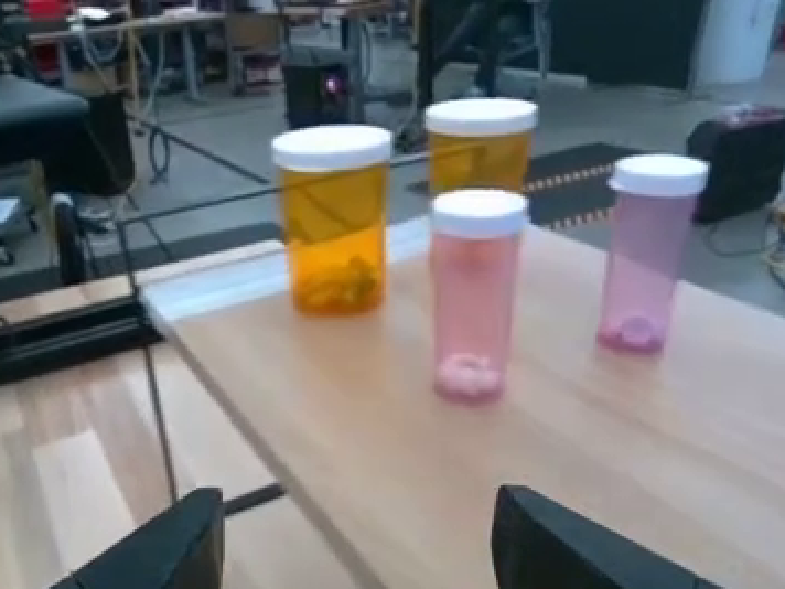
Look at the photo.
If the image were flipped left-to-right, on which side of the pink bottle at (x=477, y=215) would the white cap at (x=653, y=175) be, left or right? left
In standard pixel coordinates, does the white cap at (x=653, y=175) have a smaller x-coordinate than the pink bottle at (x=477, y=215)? no
